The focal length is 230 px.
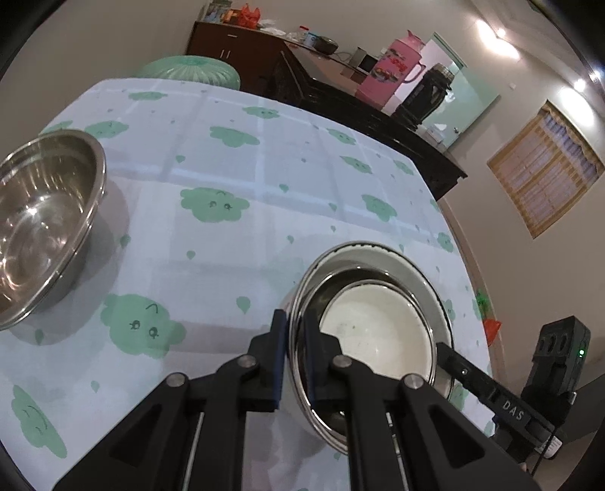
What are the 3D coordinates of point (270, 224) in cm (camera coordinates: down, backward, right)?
(-3.4, -22.6, -2.4)

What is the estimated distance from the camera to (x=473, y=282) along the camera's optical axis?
2.136 m

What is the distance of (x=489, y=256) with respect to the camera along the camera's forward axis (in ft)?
6.584

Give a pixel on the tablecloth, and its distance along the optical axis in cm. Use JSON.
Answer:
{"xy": [235, 234], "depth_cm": 20.4}

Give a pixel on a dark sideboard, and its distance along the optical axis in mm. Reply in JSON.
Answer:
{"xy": [340, 98], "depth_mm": 589}

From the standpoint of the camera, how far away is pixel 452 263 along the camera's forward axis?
0.357m

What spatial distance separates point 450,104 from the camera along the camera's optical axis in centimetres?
215.4

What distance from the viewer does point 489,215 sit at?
2001 millimetres

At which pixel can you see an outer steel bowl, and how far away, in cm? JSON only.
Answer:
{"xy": [378, 257], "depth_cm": 18.1}

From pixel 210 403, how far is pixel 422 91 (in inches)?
41.72

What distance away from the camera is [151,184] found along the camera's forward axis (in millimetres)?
188

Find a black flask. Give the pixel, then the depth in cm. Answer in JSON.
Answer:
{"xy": [427, 90], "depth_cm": 61.9}

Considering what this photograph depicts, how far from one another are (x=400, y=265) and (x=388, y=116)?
0.726m

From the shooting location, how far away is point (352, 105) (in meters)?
0.614

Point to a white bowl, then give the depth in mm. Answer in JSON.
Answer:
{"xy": [376, 336], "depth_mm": 167}

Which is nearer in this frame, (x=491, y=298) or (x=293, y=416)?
(x=293, y=416)

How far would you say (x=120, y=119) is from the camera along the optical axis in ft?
0.673

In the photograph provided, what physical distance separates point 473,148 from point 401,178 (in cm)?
294.9

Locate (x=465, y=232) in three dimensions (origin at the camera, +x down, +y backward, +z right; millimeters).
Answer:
(-333, -2323, 2131)

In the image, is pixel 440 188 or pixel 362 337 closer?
pixel 362 337

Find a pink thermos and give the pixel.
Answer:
(389, 68)

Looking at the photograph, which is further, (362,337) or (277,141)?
(277,141)

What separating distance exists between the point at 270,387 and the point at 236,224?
16.4 centimetres
